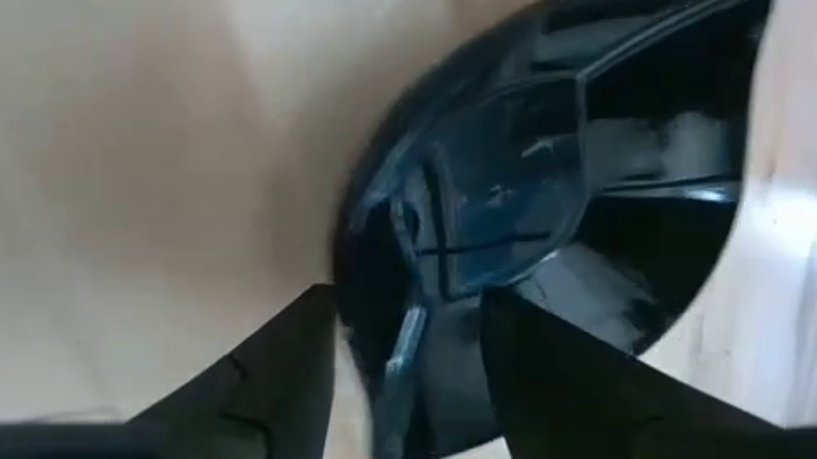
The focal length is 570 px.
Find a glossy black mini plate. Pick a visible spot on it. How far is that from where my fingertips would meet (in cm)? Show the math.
Where the fingertips would meet: at (410, 312), depth ≈ 10.9 cm
Glossy black mini plate: at (562, 157), depth ≈ 10.5 cm
Ahead = object depth − fingertip depth = 10.5 − 10.9 = -0.4 cm
Right of the fingertips ≈ 2.8 cm
Down from the fingertips ≈ -2.9 cm
Total distance = √(ahead² + right² + down²) = √((-0.4)² + 2.8² + (-2.9)²) = 4.1 cm
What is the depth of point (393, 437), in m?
0.120
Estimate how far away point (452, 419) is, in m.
0.120
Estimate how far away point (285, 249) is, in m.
0.108
